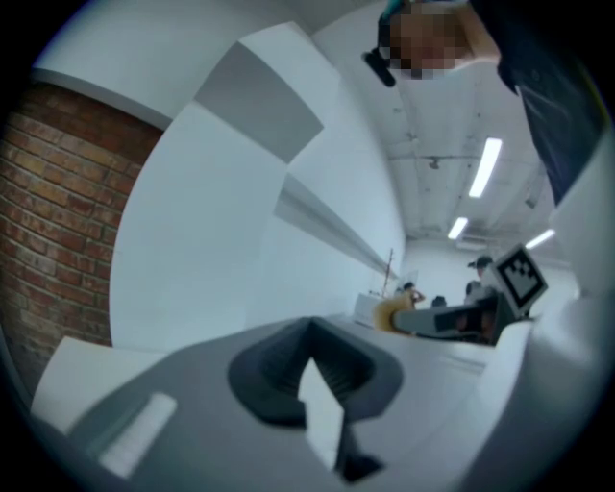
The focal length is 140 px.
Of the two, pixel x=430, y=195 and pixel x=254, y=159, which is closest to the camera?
pixel x=254, y=159
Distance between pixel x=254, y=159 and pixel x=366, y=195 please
about 110.4 centimeters
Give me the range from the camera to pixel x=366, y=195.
about 124.2 centimeters
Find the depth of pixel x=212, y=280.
about 36.5 centimeters
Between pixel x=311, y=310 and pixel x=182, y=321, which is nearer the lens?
pixel x=182, y=321
